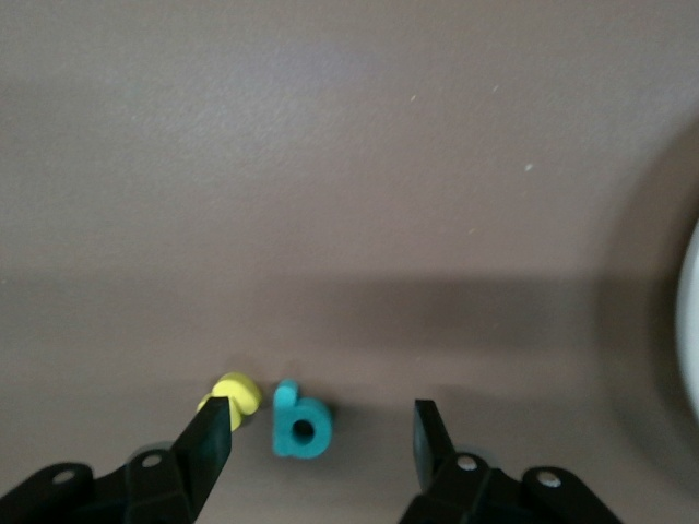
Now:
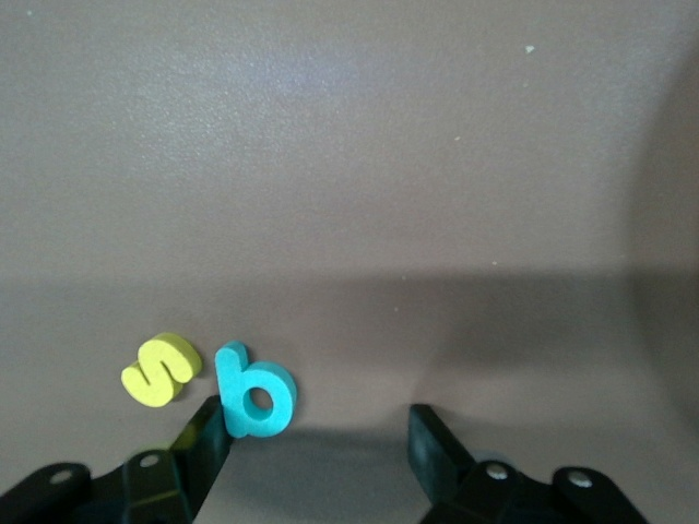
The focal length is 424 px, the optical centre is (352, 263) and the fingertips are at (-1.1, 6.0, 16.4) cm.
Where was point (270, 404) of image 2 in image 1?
[313, 431]
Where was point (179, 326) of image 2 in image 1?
[244, 369]
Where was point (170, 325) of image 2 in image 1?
[237, 368]
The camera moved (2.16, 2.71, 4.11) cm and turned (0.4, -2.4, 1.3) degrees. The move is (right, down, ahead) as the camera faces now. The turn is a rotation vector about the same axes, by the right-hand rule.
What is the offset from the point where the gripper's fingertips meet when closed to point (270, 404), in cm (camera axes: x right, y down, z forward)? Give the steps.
Same point in image 1: (313, 431)
Lens distortion: small
Without the rotation = (313, 431) rotated by (-0.4, 2.4, -1.3) degrees = (335, 435)
Shift in x = 335 - 270 = 65 px
Pixels from centre = 335 - 352 = -17 px
Depth = (focal length * move right - pixels from centre * move ahead) / shift = (424 * 2.16 - (-17) * 4.11) / 65 = (915.84 - (-69.87)) / 65 = 985.71 / 65 = 15.2 cm
Right of the camera = (x - centre x) * depth / focal length = (270 - 352) * 15.2 / 424 = -2.9 cm
Down from the camera = (y - centre y) * depth / focal length = (404 - 263) * 15.2 / 424 = 5.1 cm
From the fingertips = (right, down, depth) - fingertips = (-2.9, 5.1, 15.2) - (-1.1, 6.0, 16.4) = (-1.8, -0.9, -1.2) cm
Between the fingers? maybe
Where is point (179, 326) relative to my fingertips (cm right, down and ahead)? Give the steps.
Same point in image 1: (244, 369)
Lens distortion: small
Without the rotation = (244, 369) rotated by (-0.4, 2.4, -1.3) degrees = (265, 373)
Shift in x = 265 - 179 = 86 px
Pixels from centre = 265 - 352 = -87 px
Depth = (focal length * move right - pixels from centre * move ahead) / shift = (424 * 2.16 - (-87) * 4.11) / 86 = (915.84 - (-357.57)) / 86 = 1273.41 / 86 = 14.8 cm
Right of the camera = (x - centre x) * depth / focal length = (179 - 352) * 14.8 / 424 = -6.0 cm
Down from the camera = (y - centre y) * depth / focal length = (326 - 263) * 14.8 / 424 = 2.2 cm
From the fingertips = (right, down, depth) - fingertips = (-6.0, 2.2, 14.8) - (-1.1, 6.0, 16.4) = (-4.9, -3.8, -1.6) cm
Between the fingers? no
